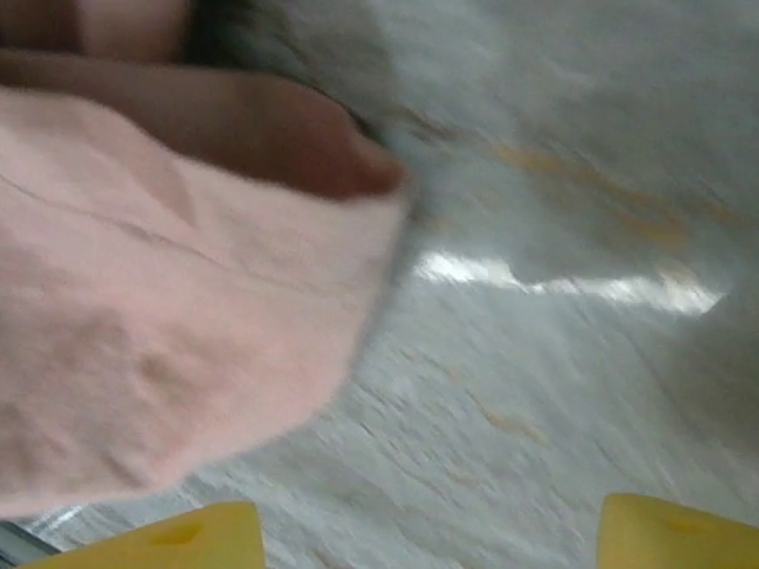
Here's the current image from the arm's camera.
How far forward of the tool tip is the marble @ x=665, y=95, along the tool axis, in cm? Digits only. 1.4
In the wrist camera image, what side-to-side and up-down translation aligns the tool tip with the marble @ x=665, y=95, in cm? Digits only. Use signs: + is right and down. (+2.9, -5.8)
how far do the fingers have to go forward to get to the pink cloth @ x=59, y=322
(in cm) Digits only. 5.4
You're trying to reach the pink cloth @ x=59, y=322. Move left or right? left
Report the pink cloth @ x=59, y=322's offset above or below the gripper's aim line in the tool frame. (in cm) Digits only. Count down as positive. -0.4
